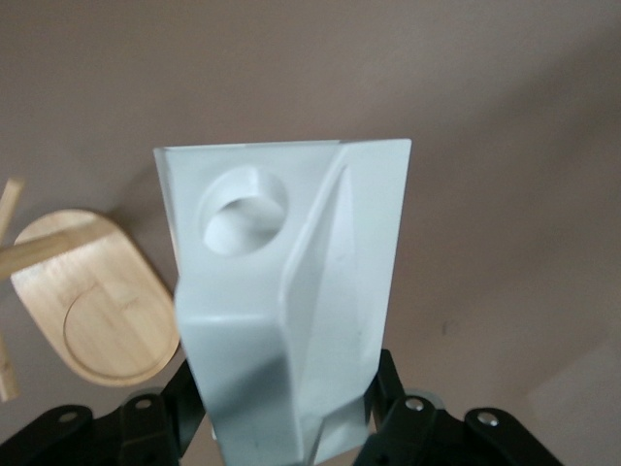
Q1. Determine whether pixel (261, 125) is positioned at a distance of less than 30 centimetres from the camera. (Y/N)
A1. N

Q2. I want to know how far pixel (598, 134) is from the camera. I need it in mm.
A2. About 538 millimetres

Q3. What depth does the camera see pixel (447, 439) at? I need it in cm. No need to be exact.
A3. About 10 centimetres

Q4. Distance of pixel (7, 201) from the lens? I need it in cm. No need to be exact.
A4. About 26 centimetres

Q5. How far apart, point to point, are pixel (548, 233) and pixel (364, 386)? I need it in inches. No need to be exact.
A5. About 21 inches

